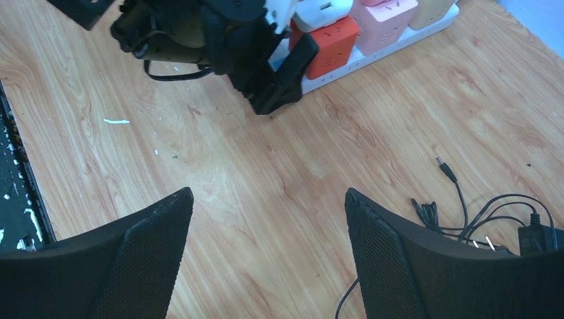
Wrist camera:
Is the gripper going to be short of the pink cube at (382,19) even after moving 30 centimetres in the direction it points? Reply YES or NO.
NO
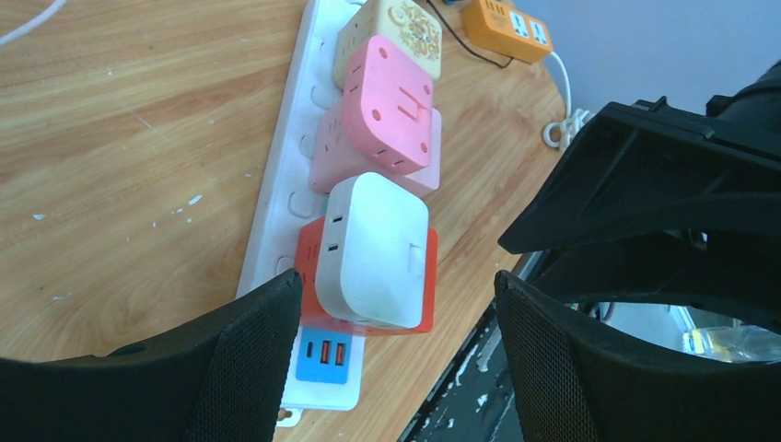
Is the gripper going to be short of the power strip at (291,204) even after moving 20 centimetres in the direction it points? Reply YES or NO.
NO
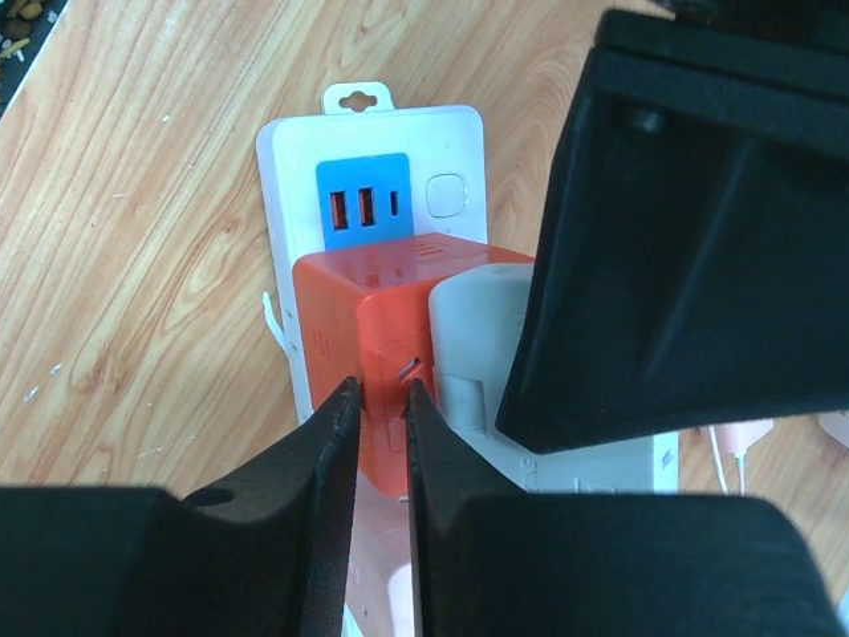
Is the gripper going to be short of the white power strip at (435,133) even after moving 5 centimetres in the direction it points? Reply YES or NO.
YES
